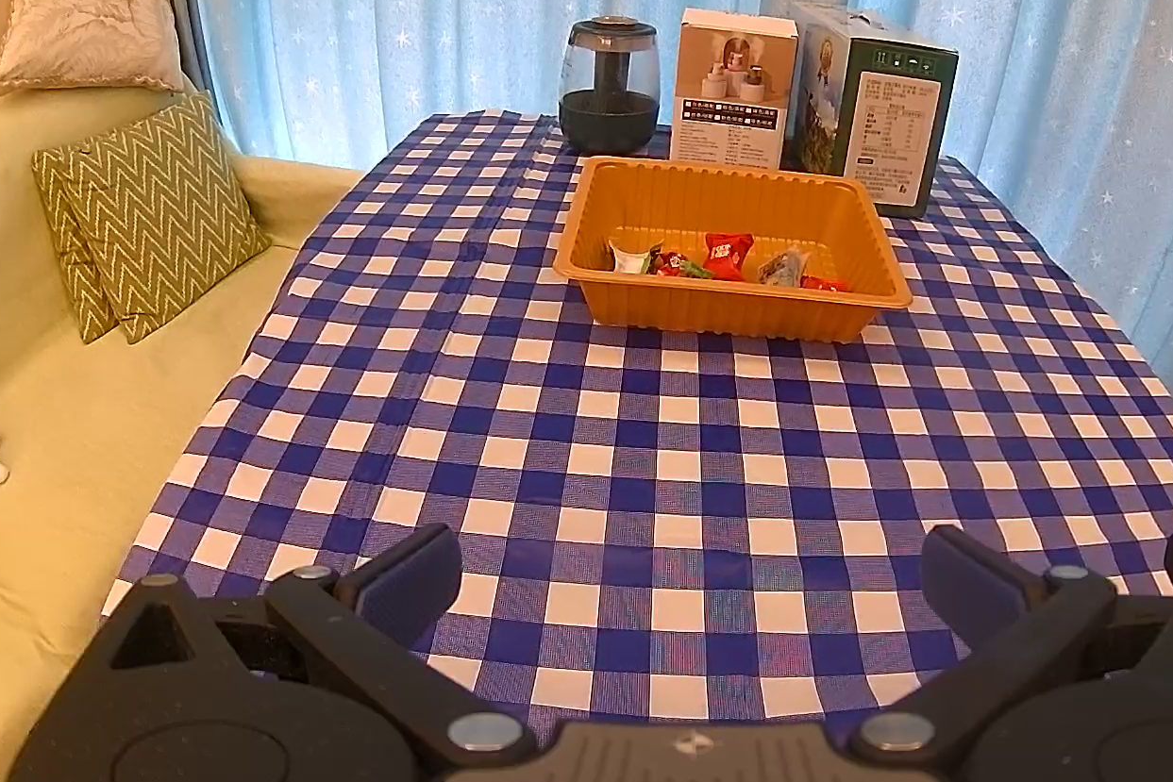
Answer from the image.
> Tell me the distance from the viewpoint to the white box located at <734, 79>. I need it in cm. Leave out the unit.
76.7
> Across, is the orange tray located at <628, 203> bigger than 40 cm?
No.
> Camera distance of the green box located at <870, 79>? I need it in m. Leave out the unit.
0.686
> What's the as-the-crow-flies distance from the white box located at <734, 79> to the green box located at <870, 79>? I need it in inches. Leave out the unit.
6.4
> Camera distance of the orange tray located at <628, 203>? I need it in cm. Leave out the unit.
67.8
